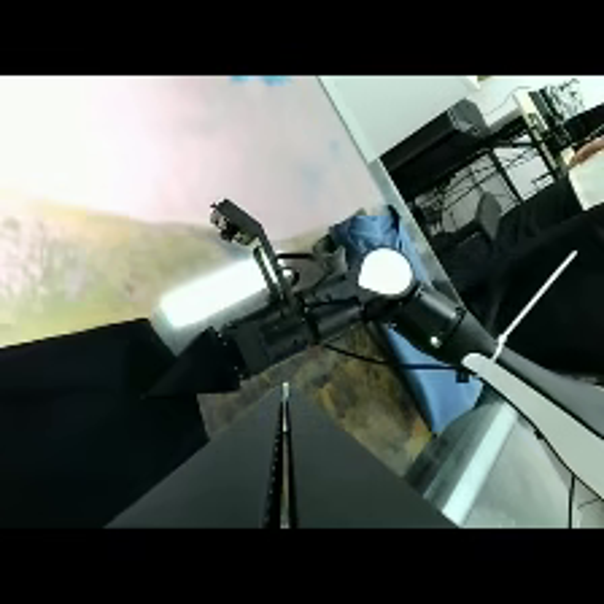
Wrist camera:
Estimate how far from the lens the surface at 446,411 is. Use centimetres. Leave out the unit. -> 94.1
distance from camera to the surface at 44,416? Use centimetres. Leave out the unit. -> 53.9
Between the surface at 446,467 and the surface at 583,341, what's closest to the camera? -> surface at 446,467
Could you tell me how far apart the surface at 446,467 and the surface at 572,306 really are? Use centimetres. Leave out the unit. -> 82.5
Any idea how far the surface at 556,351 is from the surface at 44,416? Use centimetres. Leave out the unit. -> 148.1
